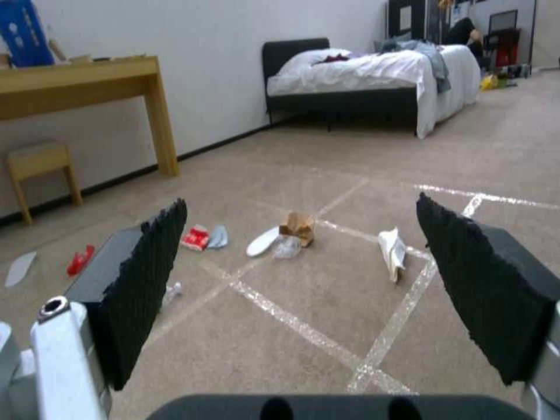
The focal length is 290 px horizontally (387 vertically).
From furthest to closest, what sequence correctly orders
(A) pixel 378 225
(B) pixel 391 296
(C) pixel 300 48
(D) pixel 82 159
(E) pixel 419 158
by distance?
(C) pixel 300 48, (D) pixel 82 159, (E) pixel 419 158, (A) pixel 378 225, (B) pixel 391 296

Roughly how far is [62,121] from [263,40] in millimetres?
2350

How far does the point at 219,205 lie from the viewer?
6.140ft

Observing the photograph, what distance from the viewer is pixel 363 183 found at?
1.827 m

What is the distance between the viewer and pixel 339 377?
29.35 inches

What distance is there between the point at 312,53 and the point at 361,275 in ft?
10.281

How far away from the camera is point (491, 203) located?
1.379 m

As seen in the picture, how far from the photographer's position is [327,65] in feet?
10.366

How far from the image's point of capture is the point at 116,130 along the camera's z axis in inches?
102.68

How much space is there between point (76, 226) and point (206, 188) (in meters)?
0.887

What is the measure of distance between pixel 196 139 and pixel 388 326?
9.022 ft

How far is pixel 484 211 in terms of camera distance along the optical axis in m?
1.326

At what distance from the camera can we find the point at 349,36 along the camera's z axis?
198.13 inches

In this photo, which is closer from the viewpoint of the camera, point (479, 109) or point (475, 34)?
point (479, 109)

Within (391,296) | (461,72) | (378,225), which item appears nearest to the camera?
(391,296)

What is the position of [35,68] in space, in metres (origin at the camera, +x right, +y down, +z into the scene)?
(-1.632, -0.694, 1.879)

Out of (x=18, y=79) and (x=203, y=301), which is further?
(x=18, y=79)

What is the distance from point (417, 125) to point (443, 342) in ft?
6.662

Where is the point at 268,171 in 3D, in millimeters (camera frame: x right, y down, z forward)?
(-104, -228, 2323)

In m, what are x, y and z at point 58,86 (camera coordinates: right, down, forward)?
(-1.562, -0.638, 1.976)

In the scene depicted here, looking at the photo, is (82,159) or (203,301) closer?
(203,301)

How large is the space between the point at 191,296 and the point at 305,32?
3.880 m

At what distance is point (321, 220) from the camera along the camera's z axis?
148.3cm
